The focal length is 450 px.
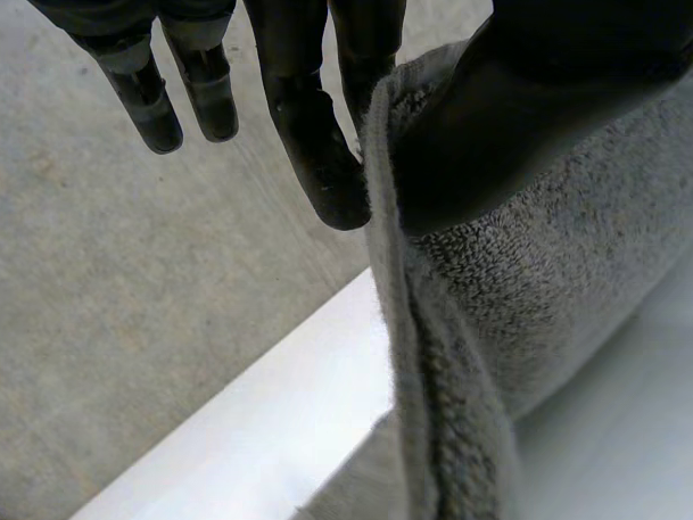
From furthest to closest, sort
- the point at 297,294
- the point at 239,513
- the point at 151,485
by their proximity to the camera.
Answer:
the point at 297,294 > the point at 151,485 > the point at 239,513

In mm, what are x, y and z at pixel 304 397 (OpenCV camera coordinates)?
(-53, 174, 562)

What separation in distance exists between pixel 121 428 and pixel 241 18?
2.146 ft

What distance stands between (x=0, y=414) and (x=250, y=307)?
0.357m

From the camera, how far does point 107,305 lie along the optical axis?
0.639 meters

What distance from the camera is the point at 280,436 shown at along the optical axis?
1.684ft

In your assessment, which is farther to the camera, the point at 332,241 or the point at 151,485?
the point at 332,241

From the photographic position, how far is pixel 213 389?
70.8 centimetres

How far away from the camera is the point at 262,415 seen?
57.1cm

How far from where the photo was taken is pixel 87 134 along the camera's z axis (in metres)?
0.618

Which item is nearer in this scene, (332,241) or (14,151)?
(14,151)

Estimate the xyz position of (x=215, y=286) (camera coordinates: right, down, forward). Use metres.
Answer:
(-0.206, 0.042, 0.708)

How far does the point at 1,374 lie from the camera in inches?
23.06

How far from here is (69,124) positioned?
608mm

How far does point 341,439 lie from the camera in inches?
17.87

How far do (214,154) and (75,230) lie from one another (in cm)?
22.4

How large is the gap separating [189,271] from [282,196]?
0.638 ft

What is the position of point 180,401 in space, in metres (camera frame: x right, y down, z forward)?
(-0.257, 0.219, 0.688)

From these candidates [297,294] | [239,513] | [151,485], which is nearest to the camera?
[239,513]

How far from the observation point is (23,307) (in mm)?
593

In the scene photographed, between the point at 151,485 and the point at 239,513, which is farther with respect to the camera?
the point at 151,485

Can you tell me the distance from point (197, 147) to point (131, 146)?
9.2 centimetres

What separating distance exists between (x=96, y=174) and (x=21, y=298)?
0.192m
